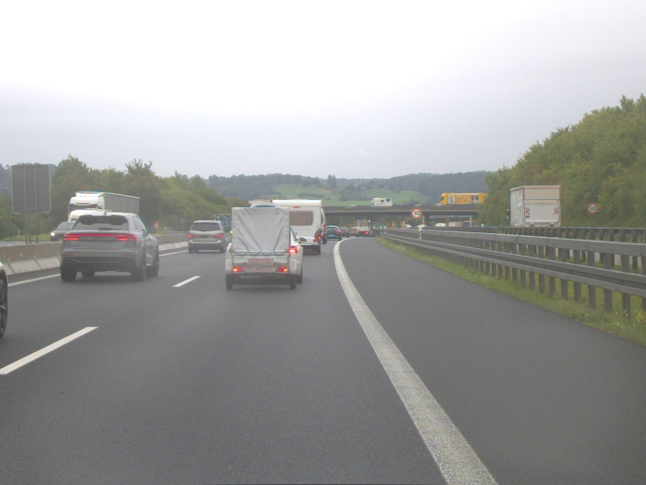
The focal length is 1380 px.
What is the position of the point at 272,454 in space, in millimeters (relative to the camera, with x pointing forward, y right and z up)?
(9146, -335, -1390)

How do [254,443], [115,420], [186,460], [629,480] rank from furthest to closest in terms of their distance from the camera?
1. [115,420]
2. [254,443]
3. [186,460]
4. [629,480]

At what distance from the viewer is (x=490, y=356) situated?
607 inches

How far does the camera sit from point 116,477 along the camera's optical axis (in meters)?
8.30

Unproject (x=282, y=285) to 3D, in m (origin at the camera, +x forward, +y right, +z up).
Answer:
(29.20, -0.85, -0.90)

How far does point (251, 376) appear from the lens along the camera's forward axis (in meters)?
13.7

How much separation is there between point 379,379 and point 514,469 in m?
4.69

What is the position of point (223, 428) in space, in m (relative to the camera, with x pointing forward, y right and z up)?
(10.22, -0.73, -1.36)

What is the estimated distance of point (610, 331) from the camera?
19.4m

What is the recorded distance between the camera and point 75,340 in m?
17.2

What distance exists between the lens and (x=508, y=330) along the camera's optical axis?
19357 mm

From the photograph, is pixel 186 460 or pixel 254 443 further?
pixel 254 443

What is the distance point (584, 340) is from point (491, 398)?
619 centimetres

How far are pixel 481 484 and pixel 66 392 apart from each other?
5.18m

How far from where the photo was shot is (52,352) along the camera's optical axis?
15661 mm

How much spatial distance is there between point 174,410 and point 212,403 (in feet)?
1.42

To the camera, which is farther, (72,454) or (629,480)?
(72,454)

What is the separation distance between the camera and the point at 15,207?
45876 mm

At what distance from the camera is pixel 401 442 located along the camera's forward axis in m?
9.57

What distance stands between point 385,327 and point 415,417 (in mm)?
8986

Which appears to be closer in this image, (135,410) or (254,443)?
(254,443)

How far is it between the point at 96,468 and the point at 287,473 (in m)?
1.21

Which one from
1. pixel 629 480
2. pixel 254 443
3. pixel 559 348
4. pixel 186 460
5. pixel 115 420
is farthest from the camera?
pixel 559 348
